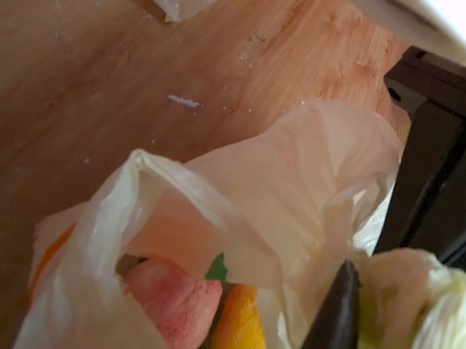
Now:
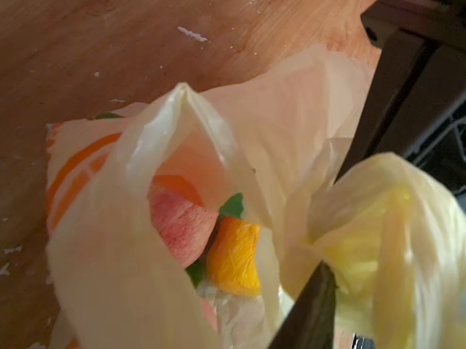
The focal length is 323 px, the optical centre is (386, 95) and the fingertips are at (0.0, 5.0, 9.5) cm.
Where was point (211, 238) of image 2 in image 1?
[214, 321]
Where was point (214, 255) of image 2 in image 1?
[218, 340]
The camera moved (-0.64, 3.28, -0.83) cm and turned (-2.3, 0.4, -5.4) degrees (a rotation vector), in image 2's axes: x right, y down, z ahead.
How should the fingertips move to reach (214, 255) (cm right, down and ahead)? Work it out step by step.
Match in image 1: (218, 340)
Lens distortion: small, but non-square pixels can throw off triangulation
Depth by eye ≈ 26.5 cm
Right of the camera ≈ -14.2 cm
Down from the camera ≈ 12.3 cm
From the fingertips = (right, down, depth) − fingertips = (-14.2, 12.3, 26.5) − (0.0, 5.0, 9.5) = (-14.2, 7.3, 17.0) cm
Between the fingers? no
